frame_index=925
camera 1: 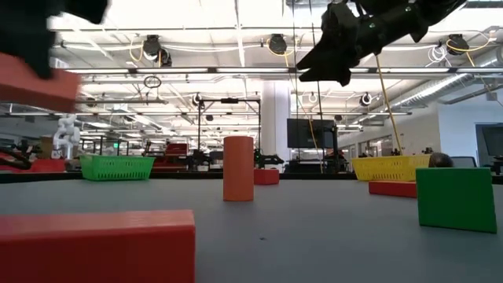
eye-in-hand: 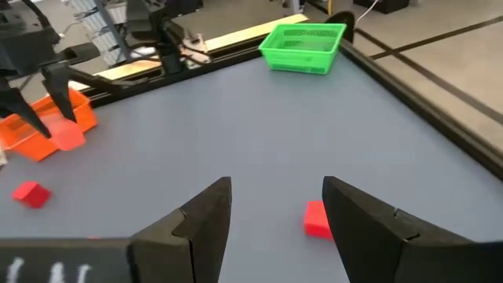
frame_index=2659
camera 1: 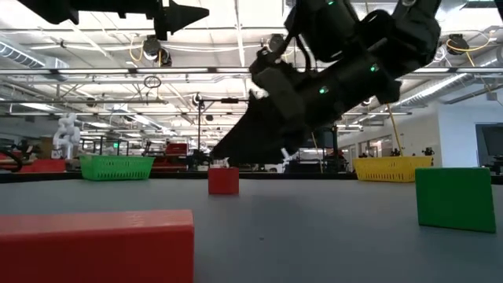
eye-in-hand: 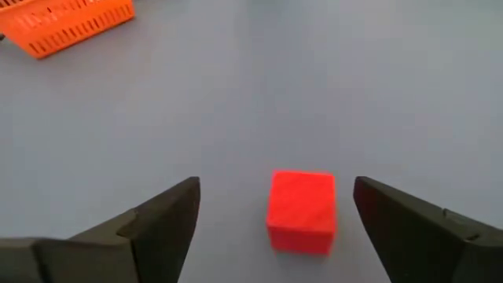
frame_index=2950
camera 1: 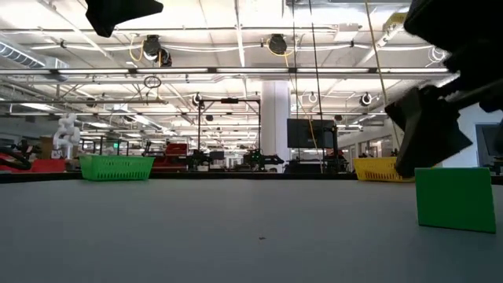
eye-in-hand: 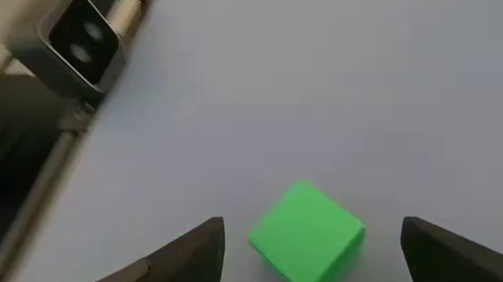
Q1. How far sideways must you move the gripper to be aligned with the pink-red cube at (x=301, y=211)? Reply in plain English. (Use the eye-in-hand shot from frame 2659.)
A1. It's 1.1 cm right.

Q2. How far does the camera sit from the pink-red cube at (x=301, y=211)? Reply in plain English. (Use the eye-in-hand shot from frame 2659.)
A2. Close to 11.2 cm.

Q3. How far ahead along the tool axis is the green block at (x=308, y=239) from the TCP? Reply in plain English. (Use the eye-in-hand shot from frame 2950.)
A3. Approx. 0.9 cm.

